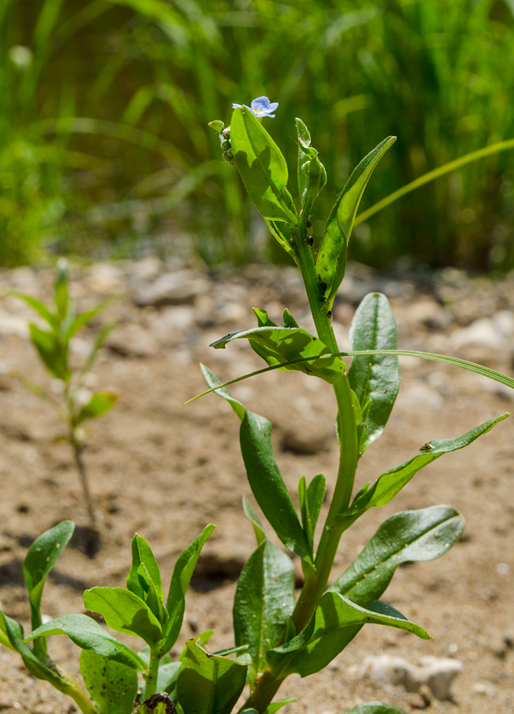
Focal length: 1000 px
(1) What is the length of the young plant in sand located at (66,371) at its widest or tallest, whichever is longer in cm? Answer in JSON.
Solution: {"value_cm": 8.2}
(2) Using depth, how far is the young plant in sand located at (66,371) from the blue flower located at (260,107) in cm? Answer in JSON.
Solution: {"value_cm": 13.1}
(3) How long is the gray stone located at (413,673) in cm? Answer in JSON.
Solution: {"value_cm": 2.3}
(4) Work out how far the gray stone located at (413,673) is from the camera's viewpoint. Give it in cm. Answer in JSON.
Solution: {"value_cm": 23.9}
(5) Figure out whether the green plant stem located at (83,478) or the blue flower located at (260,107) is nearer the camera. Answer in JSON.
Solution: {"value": "blue flower"}
